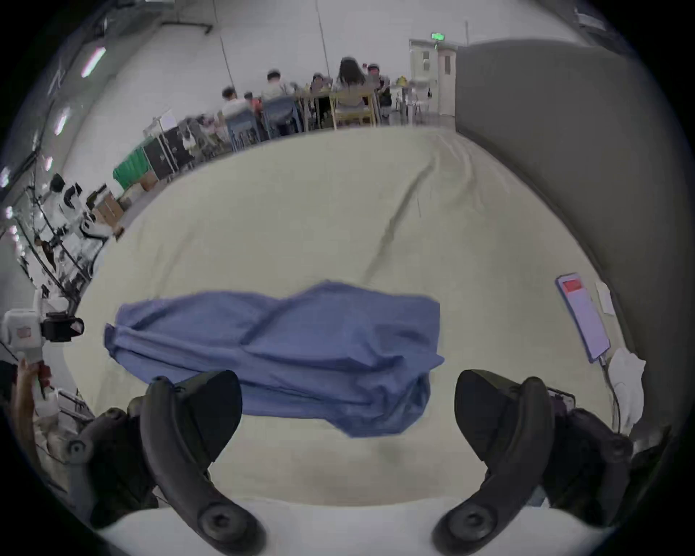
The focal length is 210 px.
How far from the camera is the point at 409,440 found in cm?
16.6

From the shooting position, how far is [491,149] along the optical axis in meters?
0.554

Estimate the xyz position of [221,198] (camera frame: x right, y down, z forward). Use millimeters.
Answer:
(-431, -273, 590)

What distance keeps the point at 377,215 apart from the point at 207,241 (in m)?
0.414

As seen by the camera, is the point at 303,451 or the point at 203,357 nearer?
the point at 303,451

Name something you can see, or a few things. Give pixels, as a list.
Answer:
- phone (582, 319)

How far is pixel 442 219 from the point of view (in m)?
0.365

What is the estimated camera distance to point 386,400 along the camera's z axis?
191 millimetres

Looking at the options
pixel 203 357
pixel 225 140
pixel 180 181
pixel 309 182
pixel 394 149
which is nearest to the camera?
pixel 203 357

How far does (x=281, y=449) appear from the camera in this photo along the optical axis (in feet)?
0.562

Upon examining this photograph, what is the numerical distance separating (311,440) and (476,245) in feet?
1.250

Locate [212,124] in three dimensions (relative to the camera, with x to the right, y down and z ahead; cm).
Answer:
(-266.8, -304.2, 273.7)

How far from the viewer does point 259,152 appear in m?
0.935

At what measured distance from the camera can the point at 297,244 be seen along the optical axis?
37.1 centimetres

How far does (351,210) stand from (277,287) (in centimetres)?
21.9

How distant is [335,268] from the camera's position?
0.323m

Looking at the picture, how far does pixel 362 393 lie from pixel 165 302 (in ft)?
1.374

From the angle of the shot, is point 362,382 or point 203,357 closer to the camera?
point 362,382
